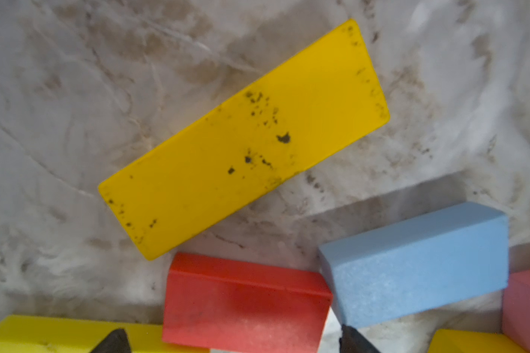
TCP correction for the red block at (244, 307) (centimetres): 0.4 right, 1.1 up
